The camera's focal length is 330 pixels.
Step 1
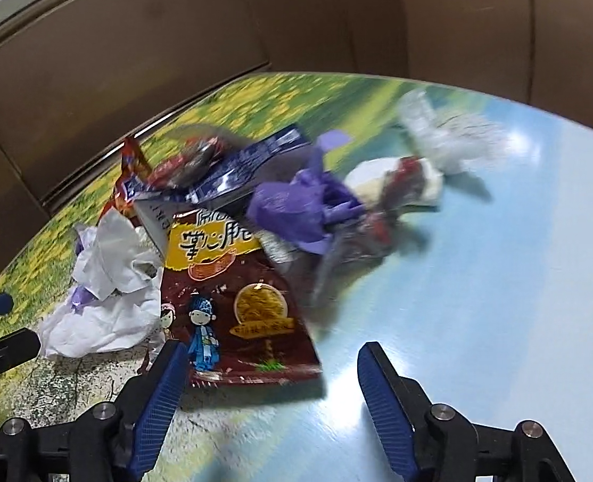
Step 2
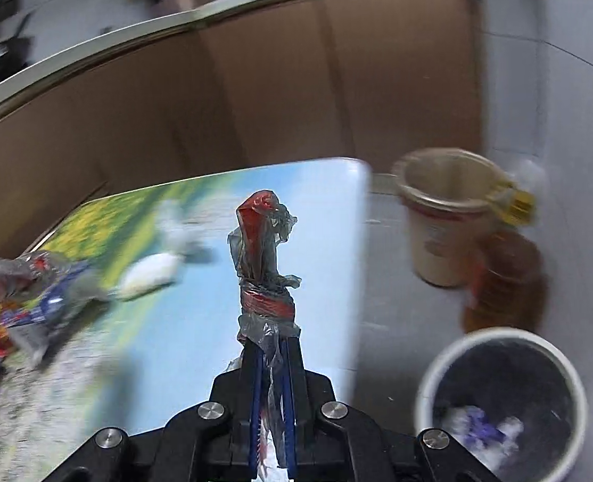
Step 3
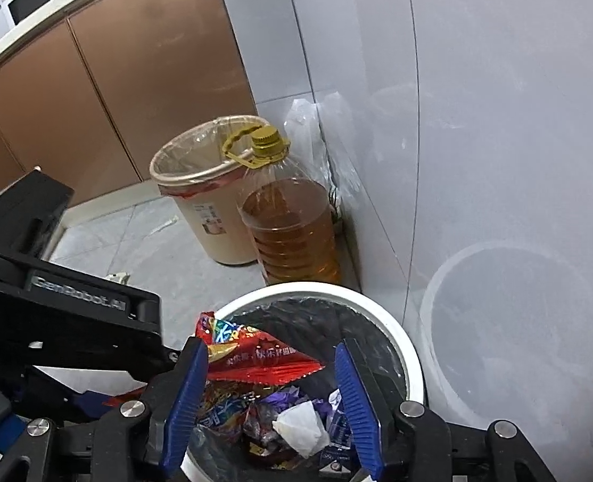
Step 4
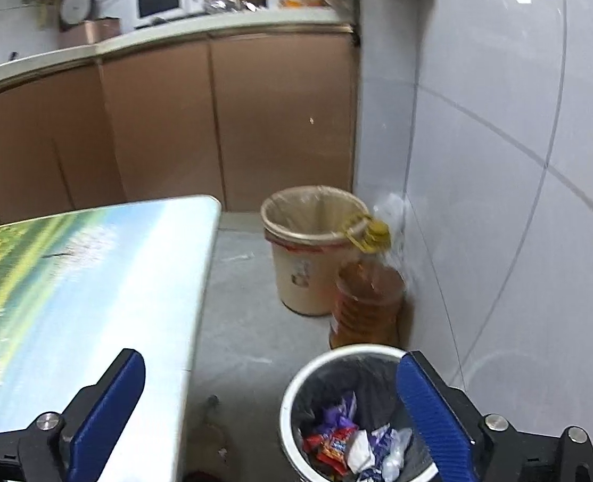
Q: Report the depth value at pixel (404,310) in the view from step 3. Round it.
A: 32 cm
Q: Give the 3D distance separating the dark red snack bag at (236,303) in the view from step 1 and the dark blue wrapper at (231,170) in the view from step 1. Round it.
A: 10 cm
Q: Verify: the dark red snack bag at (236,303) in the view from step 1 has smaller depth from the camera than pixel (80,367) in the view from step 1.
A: Yes
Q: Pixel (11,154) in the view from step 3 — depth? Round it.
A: 82 cm
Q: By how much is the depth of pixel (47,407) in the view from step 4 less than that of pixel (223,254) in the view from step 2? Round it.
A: 15 cm
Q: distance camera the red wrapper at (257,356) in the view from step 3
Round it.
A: 15 cm
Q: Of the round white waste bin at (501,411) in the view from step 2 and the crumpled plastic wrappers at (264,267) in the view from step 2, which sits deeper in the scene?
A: The round white waste bin
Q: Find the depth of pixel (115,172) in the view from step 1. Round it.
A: 38 cm
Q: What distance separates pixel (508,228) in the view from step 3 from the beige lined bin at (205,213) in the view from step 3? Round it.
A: 59 cm
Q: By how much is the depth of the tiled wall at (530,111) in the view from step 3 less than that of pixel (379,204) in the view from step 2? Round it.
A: 106 cm
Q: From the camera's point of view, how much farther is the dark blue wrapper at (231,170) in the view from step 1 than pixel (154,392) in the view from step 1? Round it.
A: 14 cm
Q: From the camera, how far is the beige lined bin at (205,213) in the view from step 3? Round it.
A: 64 cm
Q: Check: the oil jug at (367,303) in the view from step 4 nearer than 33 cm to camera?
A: No
